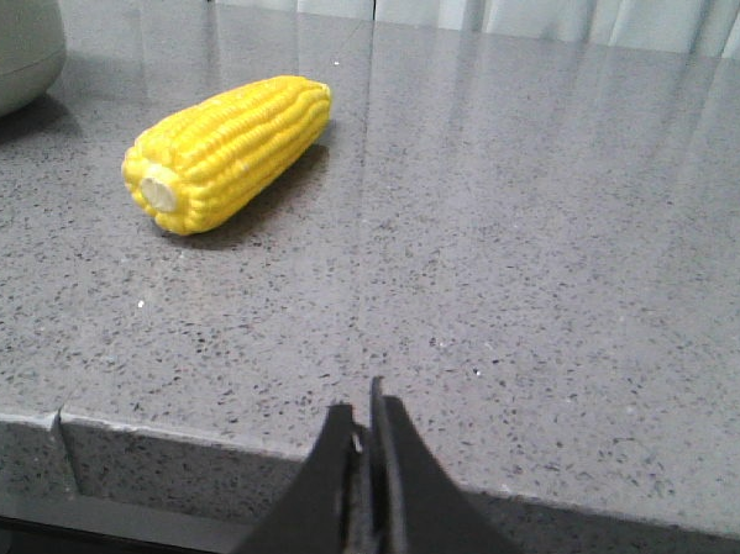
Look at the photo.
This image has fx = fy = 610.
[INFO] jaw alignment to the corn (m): left 0.070, up 0.027
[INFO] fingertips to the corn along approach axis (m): 0.153
